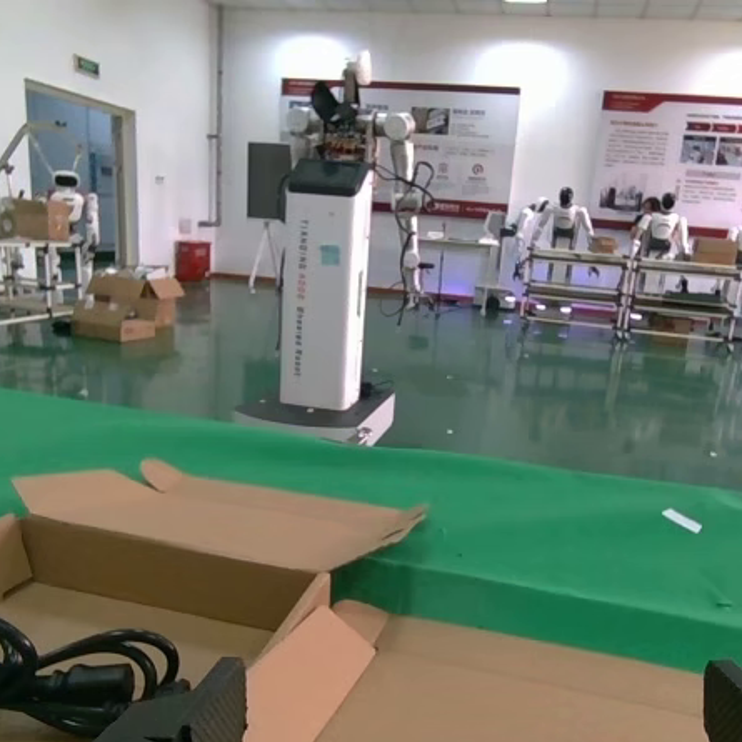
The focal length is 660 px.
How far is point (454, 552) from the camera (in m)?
0.57
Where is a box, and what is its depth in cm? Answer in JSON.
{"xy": [712, 250], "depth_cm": 577.8}
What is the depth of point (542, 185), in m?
6.33
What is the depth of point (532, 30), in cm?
602.9
